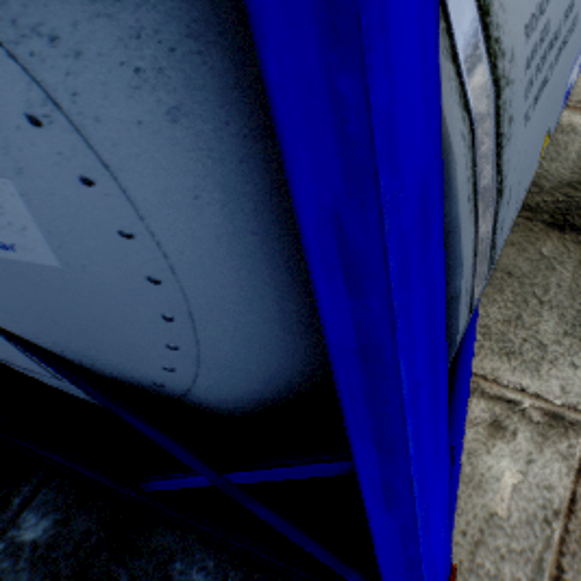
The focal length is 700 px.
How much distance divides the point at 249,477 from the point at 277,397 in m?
0.32

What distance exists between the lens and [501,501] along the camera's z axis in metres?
2.64

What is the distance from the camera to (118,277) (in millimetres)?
1588

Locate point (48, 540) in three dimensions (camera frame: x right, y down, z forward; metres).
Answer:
(-0.81, 0.85, 2.95)

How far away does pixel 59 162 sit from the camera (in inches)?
53.3

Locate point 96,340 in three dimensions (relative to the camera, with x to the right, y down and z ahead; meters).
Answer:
(-0.44, 0.10, 1.87)

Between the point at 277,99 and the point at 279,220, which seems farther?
the point at 279,220

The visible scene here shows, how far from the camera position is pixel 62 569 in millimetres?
2872

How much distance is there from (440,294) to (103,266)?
721mm

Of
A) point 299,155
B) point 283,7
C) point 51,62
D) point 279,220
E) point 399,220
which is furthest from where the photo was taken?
point 279,220

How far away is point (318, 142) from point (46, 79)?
604 mm

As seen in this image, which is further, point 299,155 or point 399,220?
point 399,220

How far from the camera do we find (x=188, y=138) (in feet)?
3.99

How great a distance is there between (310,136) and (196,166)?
47cm

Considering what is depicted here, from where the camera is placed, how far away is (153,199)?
4.46ft

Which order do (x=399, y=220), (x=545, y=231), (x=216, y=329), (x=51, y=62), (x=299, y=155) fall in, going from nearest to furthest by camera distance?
(x=299, y=155), (x=399, y=220), (x=51, y=62), (x=216, y=329), (x=545, y=231)

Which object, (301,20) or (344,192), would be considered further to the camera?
(344,192)

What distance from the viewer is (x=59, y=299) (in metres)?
1.74

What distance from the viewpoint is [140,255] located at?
1.51 m

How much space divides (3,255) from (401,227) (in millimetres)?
1032

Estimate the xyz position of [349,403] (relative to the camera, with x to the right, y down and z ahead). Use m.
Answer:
(0.12, 0.20, 1.34)

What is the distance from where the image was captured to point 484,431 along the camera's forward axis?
2807 mm

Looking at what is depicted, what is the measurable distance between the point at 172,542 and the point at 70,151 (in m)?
1.88
